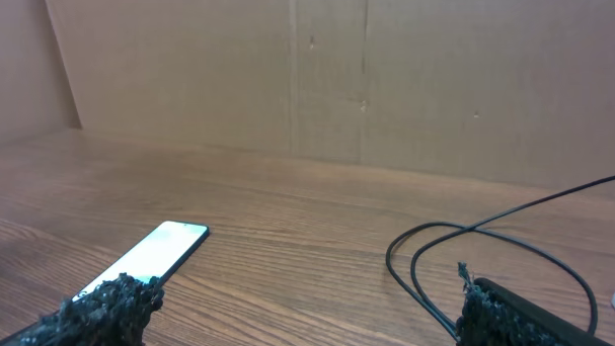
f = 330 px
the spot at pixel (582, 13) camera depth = 17.6 in
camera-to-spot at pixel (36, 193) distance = 22.6 in
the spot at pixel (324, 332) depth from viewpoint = 12.0 in
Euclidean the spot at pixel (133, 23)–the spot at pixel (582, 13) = 32.5 in
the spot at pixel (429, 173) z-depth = 23.8 in
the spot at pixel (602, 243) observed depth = 16.0 in
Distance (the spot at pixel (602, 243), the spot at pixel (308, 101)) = 19.4 in
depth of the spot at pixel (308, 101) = 25.3 in
